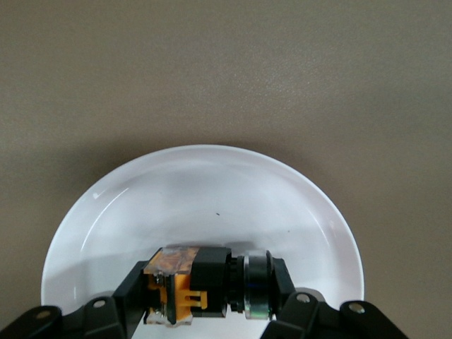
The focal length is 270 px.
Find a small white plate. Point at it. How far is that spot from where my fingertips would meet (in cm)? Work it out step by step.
Where the fingertips would meet: at (209, 270), depth ~ 16.4 cm
Small white plate: at (234, 198), depth ~ 16.4 cm
Ahead = object depth - fingertip depth = 16.4 - 16.4 = 0.0 cm
Right of the fingertips ~ 1.5 cm
Down from the fingertips ~ -4.3 cm
Straight-line distance = sqrt(ahead**2 + right**2 + down**2) = sqrt(0.0**2 + 1.5**2 + (-4.3)**2) = 4.6 cm
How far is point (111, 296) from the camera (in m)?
0.115
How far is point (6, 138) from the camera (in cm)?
15.7
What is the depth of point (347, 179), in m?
0.170
